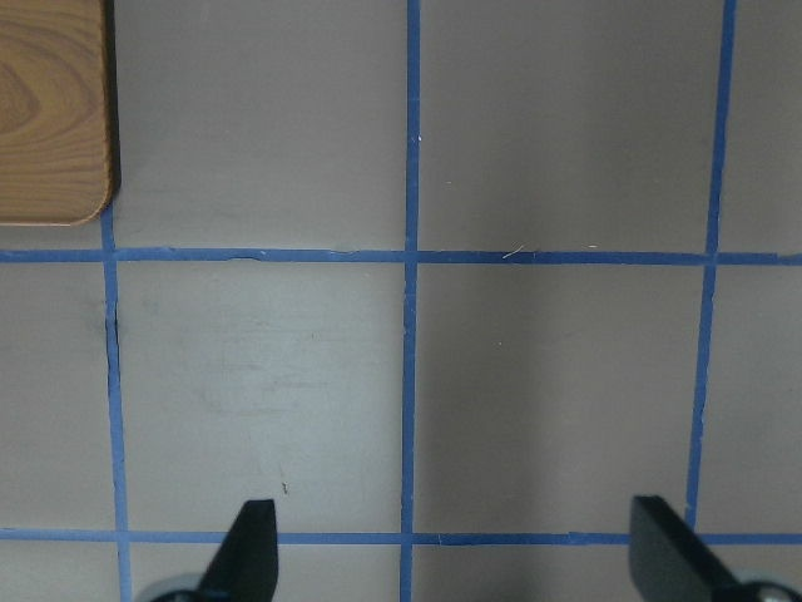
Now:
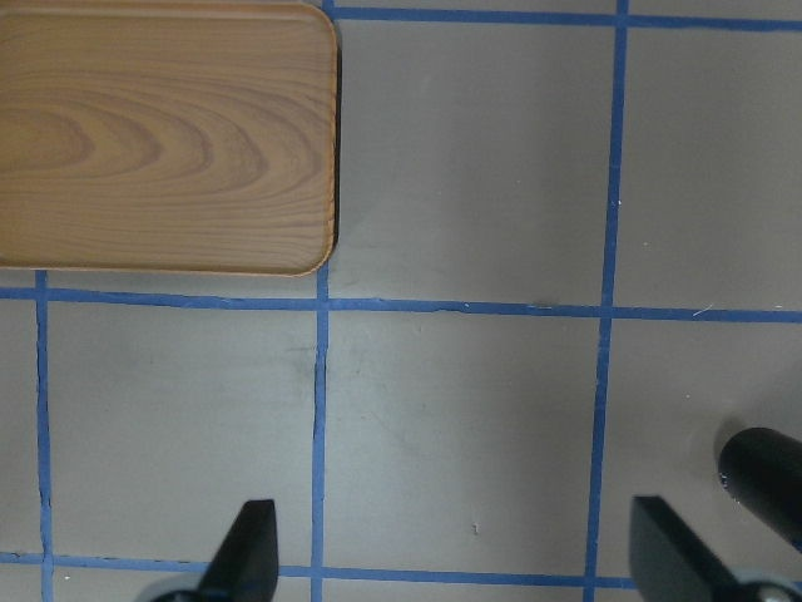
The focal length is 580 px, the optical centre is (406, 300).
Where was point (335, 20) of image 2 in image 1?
out of view
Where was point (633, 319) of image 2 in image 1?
[440, 263]
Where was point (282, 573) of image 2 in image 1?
[85, 538]
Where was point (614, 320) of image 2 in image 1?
[420, 265]
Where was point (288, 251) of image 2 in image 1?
[67, 198]
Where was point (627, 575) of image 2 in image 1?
[445, 530]
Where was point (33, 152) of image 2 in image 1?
out of view
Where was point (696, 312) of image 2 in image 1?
[505, 255]
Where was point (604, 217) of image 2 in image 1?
[404, 155]
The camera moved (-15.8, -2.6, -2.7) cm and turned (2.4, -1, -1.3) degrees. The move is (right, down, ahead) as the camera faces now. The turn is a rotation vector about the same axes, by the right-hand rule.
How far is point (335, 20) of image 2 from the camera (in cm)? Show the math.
Same point in image 1: out of view, so can't triangulate
Depth by eye: about 48.1 cm
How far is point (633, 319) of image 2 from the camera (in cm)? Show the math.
Same point in image 1: (440, 263)
Lens distortion: small
Corrected for the turn = (440, 263) rotated by (-2.4, 1, 1.3) degrees = (451, 288)
Disparity in x = 451 - 633 = -182 px
Pixels from centre = 451 - 406 = 45 px
Depth = (focal length * move right - pixels from centre * move ahead) / disparity = (580 * (-15.8) - 45 * (-2.7)) / (-182) = (-9164 - (-121.5)) / (-182) = -9042.5 / (-182) = 49.7 cm
